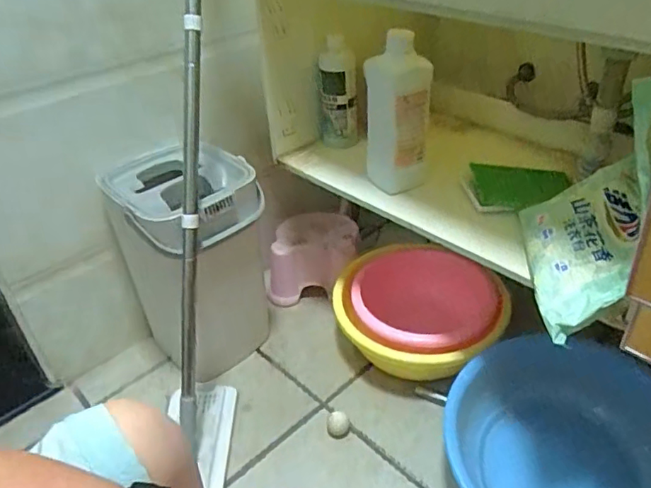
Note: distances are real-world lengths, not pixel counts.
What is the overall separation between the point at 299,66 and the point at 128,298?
0.530 meters

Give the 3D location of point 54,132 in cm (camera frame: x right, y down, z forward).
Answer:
(-39.5, -16.3, 81.5)

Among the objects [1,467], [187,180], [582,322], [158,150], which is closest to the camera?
[1,467]

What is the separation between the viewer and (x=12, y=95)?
0.782 metres

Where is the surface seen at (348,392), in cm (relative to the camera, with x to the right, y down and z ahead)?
(4.3, 27.4, 100.7)

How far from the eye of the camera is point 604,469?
793mm

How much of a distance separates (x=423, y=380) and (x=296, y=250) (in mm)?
378

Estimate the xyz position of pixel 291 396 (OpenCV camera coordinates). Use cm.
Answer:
(-6.4, 28.8, 103.1)

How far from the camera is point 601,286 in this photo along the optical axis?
0.609 metres

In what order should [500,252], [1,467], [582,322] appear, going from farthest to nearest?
[500,252] > [582,322] > [1,467]

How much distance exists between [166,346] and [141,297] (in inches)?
4.94

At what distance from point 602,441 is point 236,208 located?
666 millimetres

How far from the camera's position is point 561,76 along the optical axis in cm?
97.3

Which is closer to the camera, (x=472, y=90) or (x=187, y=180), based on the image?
(x=187, y=180)

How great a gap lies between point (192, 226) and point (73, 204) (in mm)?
224

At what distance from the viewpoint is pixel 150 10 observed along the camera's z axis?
87.2cm

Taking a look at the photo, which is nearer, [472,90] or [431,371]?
[431,371]

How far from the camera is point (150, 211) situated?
2.768 ft

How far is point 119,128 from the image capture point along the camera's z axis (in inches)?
35.42

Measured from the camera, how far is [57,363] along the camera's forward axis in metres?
1.055

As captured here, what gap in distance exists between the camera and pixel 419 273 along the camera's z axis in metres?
1.048

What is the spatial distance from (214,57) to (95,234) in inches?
14.43

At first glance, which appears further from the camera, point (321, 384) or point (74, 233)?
point (321, 384)
